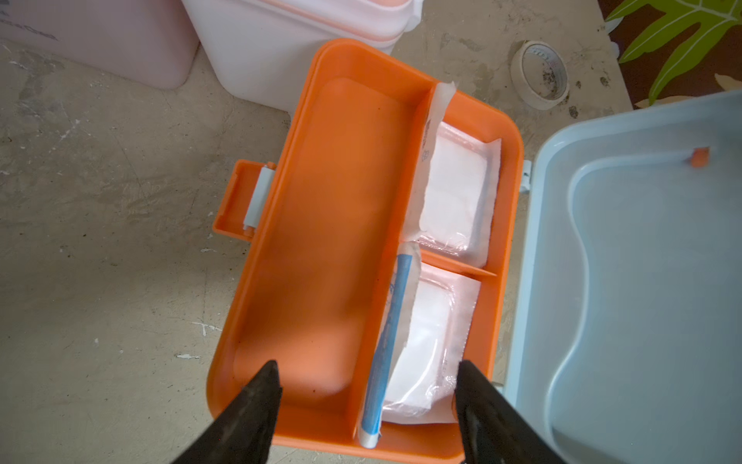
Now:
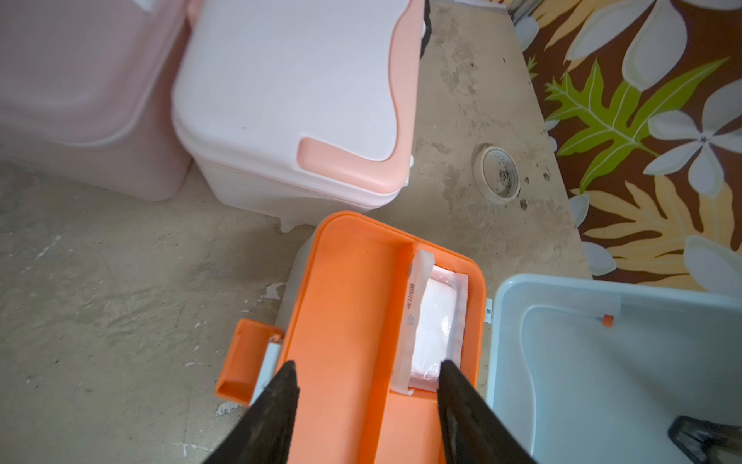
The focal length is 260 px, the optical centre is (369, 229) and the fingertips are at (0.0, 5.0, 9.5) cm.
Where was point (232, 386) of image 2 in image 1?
[231, 224]
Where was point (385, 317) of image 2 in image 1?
[398, 179]
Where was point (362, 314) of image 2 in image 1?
[372, 172]
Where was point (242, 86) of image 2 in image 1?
out of view
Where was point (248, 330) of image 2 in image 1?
[243, 171]
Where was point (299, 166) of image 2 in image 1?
out of view
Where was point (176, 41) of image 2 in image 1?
out of view
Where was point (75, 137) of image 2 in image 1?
out of view
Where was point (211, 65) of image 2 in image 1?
out of view
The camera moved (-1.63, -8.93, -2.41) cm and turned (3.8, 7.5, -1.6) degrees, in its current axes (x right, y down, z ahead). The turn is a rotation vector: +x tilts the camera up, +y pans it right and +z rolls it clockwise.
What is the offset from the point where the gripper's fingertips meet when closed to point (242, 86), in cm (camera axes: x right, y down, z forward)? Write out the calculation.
Same point in image 1: out of view, so can't triangulate
Depth ~ 15.0 cm
Right of the camera ~ -7.3 cm
Down from the camera ~ -7.7 cm
From the fingertips = (right, down, depth) - fingertips = (-7.3, -7.7, 15.0) - (0.0, 5.0, 9.5) = (-7.3, -12.7, 5.5) cm
Would closing now pinch that exact spot? no
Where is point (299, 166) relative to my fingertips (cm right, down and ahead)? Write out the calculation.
Same point in image 1: out of view, so can't triangulate
Depth ~ 16.1 cm
Right of the camera ~ -4.3 cm
Down from the camera ~ -3.6 cm
From the fingertips = (right, down, depth) - fingertips = (-4.3, -3.6, 16.1) - (0.0, 5.0, 9.5) = (-4.3, -8.6, 6.6) cm
Would closing now pinch that exact spot? no
